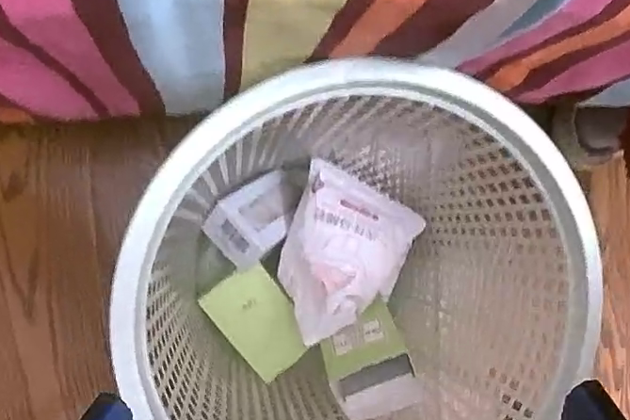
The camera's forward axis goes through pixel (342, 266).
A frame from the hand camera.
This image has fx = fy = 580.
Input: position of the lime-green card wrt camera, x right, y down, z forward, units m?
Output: -0.065, 0.063, 0.409
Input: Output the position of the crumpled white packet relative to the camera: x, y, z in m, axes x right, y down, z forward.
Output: 0.002, 0.004, 0.373
